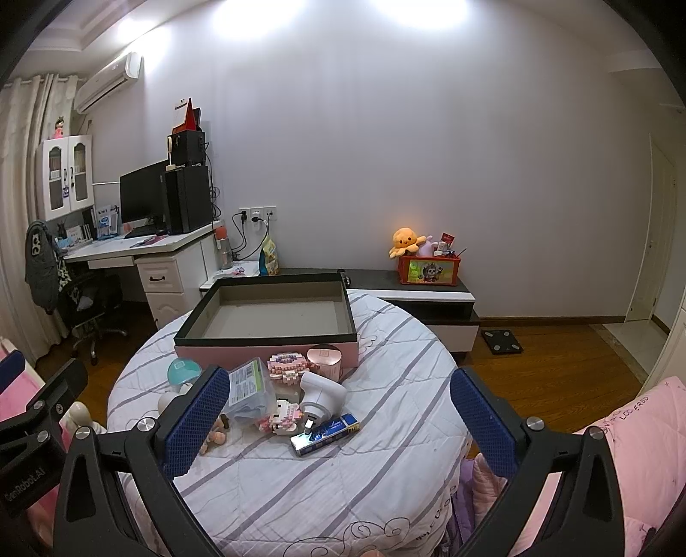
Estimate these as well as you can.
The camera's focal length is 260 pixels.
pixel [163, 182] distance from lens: 109 cm
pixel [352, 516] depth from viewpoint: 18 cm
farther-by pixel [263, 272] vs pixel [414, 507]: 126 cm
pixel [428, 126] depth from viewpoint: 120 cm
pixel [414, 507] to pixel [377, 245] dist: 144 cm
